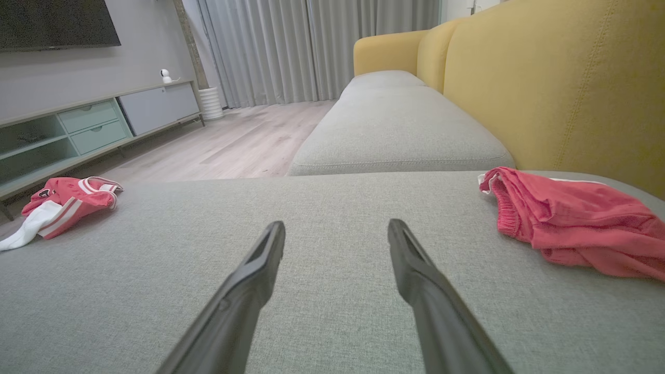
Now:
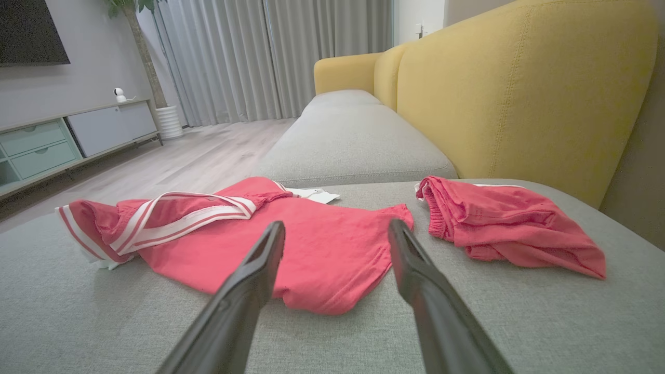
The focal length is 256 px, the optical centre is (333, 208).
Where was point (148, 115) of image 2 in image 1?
[191, 95]
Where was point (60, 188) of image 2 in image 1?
[113, 164]
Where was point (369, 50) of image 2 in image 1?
[412, 28]
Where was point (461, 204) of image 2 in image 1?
[545, 202]
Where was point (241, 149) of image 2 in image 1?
[278, 132]
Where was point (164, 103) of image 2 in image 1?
[206, 84]
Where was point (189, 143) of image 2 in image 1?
[229, 124]
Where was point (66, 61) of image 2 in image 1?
[117, 43]
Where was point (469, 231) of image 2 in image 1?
[552, 232]
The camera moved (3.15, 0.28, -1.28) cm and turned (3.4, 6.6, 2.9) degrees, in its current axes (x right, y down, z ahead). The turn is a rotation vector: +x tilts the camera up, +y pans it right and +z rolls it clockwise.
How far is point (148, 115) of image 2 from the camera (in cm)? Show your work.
In image 1: (191, 95)
Lens distortion: small
Corrected for the turn = (191, 95) rotated by (-3.4, -6.6, -2.9) degrees = (148, 113)
Disparity in y = 113 - 115 = -2 px, too small to triangulate
Estimated depth: about 258.2 cm
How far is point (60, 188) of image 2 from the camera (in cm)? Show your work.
In image 1: (113, 164)
Lens distortion: too large to triangulate
Estimated depth: about 181.5 cm
